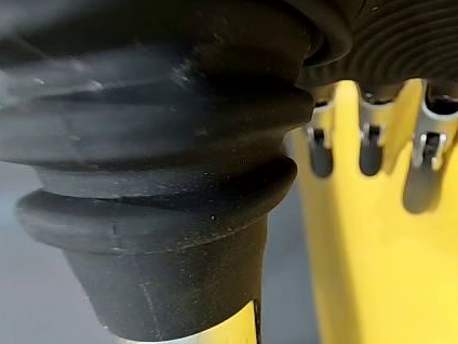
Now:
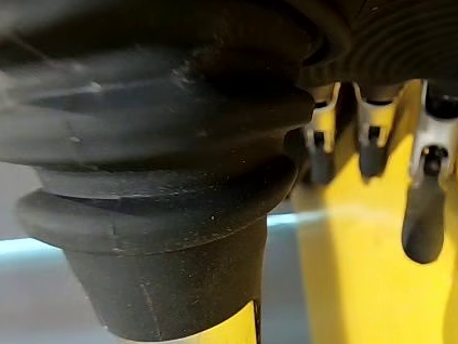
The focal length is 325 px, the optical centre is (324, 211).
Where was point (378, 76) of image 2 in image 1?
on the gripper
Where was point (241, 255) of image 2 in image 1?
on the gripper
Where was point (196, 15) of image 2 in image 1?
on the gripper
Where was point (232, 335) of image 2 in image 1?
on the gripper
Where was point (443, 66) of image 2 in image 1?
on the gripper
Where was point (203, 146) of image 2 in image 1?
on the gripper
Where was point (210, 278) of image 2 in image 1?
on the gripper
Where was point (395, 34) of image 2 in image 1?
on the gripper
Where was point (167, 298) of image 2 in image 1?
on the gripper
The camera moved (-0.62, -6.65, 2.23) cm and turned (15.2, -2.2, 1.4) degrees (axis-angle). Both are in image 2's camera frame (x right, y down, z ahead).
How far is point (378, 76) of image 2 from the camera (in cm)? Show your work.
Same point in image 1: it moves with the camera, so can't triangulate
Depth by eye ≈ 9.1 cm
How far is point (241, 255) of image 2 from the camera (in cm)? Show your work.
Same point in image 1: it moves with the camera, so can't triangulate
Depth by eye ≈ 7.0 cm
